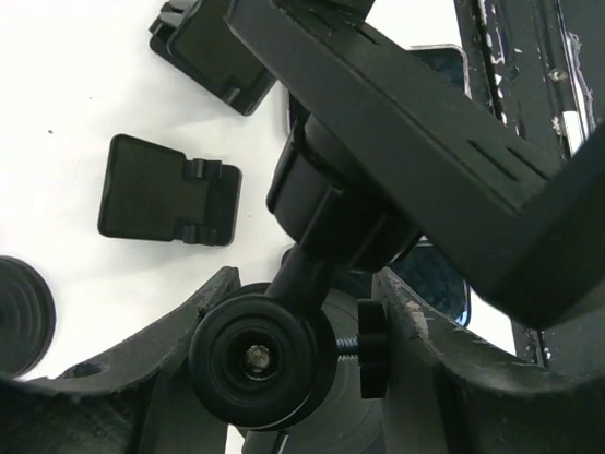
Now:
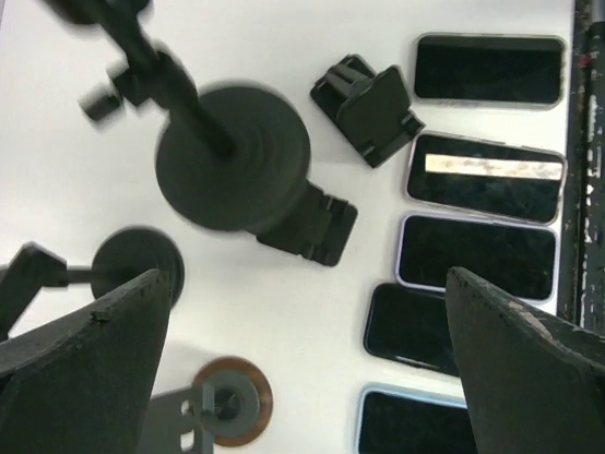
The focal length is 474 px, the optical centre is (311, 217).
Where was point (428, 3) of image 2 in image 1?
out of view
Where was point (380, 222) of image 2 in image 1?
[270, 177]
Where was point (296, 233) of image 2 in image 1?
[163, 214]
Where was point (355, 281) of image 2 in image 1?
[259, 254]
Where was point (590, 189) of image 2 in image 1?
[498, 79]
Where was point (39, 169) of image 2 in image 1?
out of view
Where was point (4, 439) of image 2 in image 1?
on the gripper
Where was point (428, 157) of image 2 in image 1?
hidden
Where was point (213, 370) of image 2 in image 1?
hidden
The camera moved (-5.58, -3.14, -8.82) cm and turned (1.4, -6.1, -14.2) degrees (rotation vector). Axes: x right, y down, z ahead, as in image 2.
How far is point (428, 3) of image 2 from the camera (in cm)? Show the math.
In image 1: out of view, so can't triangulate
Estimated depth ≈ 51.1 cm
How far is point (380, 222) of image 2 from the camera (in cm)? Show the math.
In image 1: (270, 177)
Lens distortion: small
Corrected for the turn = (270, 177) rotated by (-1.4, 6.1, 14.2) degrees = (330, 186)
Parallax in x = 330 - 380 = -50 px
Pixels from centre = 330 - 311 = 19 px
Depth = (focal length × move right - pixels from centre × move ahead) / parallax = (474 × (-5.58) - 19 × (-8.82)) / (-50) = (-2644.92 - (-167.58)) / (-50) = -2477.34 / (-50) = 49.5 cm
